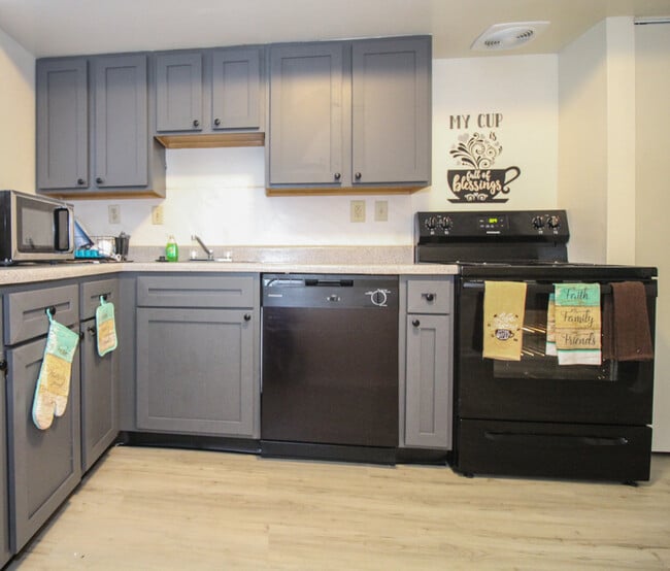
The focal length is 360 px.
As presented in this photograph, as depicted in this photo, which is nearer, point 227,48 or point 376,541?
point 376,541

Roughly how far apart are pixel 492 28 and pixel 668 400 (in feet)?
6.90

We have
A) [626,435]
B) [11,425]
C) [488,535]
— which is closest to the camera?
[11,425]

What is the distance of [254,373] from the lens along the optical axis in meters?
1.67

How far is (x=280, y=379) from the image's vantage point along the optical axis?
165 centimetres

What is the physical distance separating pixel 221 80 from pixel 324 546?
223 centimetres

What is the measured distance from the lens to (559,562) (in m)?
1.14

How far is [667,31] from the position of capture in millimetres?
1751

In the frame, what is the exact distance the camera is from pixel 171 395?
1712 millimetres

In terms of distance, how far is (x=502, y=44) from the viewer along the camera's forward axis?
6.55 ft

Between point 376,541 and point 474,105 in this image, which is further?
point 474,105

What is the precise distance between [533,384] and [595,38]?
5.87 feet

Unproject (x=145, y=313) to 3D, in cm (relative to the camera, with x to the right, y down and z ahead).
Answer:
(-91, 14, 172)

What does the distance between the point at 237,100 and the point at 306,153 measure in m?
0.48

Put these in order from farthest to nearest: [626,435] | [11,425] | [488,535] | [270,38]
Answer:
[270,38], [626,435], [488,535], [11,425]

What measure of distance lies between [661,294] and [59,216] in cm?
289

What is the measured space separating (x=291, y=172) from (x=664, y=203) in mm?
1894

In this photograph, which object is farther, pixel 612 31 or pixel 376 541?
pixel 612 31

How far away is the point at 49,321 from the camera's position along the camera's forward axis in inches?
47.3

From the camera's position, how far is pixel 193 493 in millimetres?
1446

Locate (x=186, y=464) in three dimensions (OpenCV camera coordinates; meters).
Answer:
(-0.69, 0.83, 1.65)

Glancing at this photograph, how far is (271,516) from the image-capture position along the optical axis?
1320 mm

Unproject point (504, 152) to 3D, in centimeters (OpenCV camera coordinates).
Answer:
(103, -81, 215)
